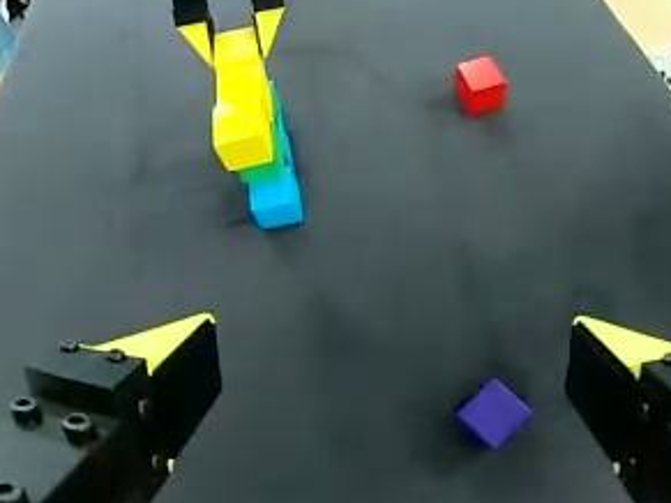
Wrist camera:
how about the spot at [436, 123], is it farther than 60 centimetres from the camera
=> No.
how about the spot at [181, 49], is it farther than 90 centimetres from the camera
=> No.
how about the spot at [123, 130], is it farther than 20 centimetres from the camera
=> Yes.
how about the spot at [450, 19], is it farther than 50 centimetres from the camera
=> No.
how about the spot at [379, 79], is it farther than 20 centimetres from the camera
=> Yes.
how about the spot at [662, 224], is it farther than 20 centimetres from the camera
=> Yes.
